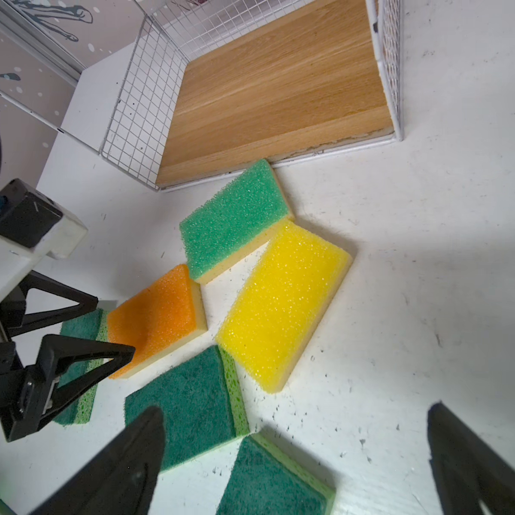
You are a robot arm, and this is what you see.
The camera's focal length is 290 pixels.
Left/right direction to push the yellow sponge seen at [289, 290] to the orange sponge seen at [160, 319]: left.
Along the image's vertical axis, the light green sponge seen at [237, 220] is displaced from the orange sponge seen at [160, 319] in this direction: up.
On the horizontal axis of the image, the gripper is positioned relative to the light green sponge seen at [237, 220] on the right.
